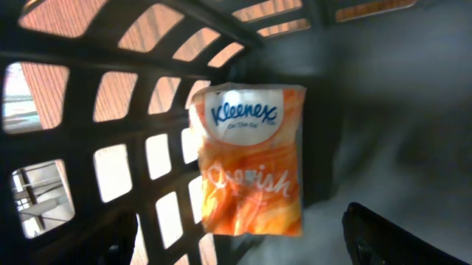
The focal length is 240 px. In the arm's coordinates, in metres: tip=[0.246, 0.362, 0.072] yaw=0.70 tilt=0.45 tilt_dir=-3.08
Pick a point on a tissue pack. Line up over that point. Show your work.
Tissue pack: at (251, 159)
Where the gripper would land: (250, 197)
Error right in the picture ≈ 0.000 m
Error up in the picture ≈ 0.018 m
Picture right, in the arm's axes = (cos(yaw), sin(yaw)) = (cos(0.70), sin(0.70)) = (0.765, 0.644)
Picture up, in the arm's axes = (-sin(yaw), cos(yaw)) = (-0.644, 0.765)
Move = error right * picture right + error up * picture up = 0.000 * (0.765, 0.644) + 0.018 * (-0.644, 0.765) = (-0.012, 0.014) m
New position = tip + move = (0.246, 0.362) + (-0.012, 0.014) = (0.234, 0.376) m
Length of the move = sqrt((-0.012)^2 + 0.014^2) = 0.018 m
Already lined up (within 0.02 m)? 0.018 < 0.02, so yes
